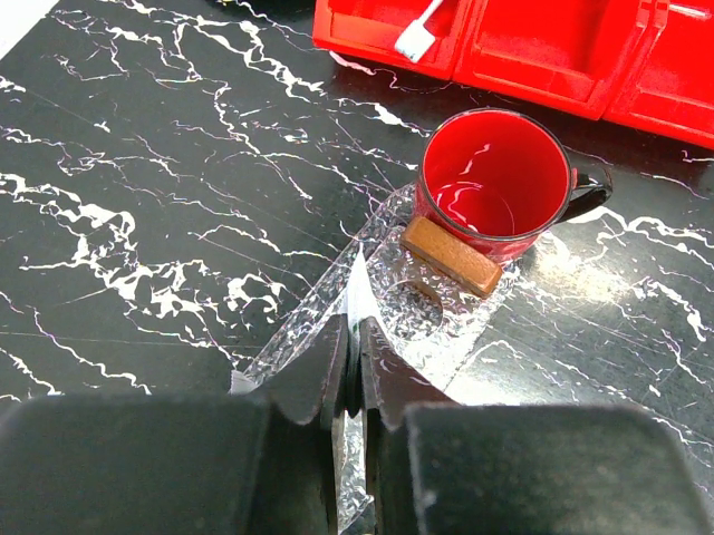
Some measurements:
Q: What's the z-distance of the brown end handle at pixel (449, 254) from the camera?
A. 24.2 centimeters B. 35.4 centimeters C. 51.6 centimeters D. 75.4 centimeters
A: A. 24.2 centimeters
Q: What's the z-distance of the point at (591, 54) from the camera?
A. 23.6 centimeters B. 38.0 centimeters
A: B. 38.0 centimeters
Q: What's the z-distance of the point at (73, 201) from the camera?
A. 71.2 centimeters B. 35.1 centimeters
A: B. 35.1 centimeters
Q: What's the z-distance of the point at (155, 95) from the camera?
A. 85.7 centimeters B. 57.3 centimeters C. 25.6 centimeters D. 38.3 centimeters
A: D. 38.3 centimeters
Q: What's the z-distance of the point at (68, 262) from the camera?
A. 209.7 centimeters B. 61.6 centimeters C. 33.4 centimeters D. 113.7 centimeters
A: C. 33.4 centimeters
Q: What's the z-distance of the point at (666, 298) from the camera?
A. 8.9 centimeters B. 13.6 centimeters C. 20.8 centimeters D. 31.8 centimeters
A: D. 31.8 centimeters
